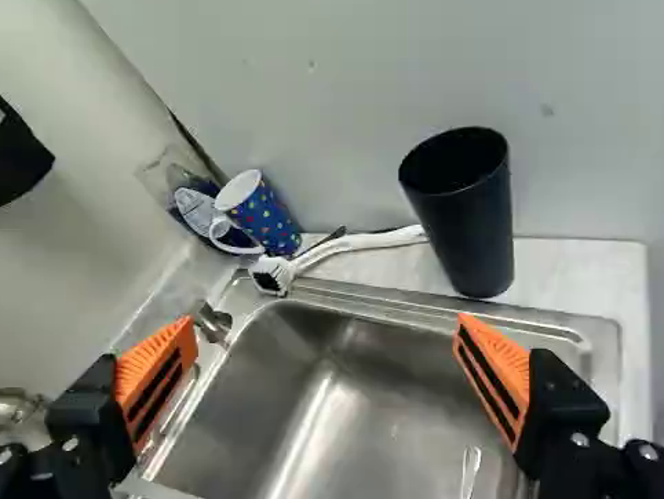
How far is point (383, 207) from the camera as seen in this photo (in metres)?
0.464

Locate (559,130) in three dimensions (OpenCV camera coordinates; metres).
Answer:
(0.194, -0.102, 0.286)

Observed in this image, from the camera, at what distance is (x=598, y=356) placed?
29.3 centimetres

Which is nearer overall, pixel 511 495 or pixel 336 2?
pixel 336 2

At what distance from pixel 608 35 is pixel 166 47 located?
448mm

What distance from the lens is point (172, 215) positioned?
53.7 centimetres

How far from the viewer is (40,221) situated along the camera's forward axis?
0.429 m

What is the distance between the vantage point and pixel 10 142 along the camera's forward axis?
1.087ft

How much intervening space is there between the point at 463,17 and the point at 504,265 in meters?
0.223

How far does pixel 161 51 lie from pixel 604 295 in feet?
1.874

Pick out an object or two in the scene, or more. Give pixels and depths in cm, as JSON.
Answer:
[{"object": "white-handled brush", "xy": [349, 246], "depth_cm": 50.4}, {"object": "handle", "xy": [221, 240], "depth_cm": 53.8}, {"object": "sink", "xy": [335, 414], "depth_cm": 57.2}, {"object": "tall black cup", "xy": [463, 215], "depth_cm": 27.3}]

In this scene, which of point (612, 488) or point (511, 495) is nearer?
point (612, 488)

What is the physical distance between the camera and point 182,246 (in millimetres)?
585

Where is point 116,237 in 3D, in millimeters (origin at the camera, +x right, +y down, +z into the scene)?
(-339, -18, 505)

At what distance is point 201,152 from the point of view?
1.925 feet

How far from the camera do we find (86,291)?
47.6 cm

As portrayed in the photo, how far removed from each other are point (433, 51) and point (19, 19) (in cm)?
50.6
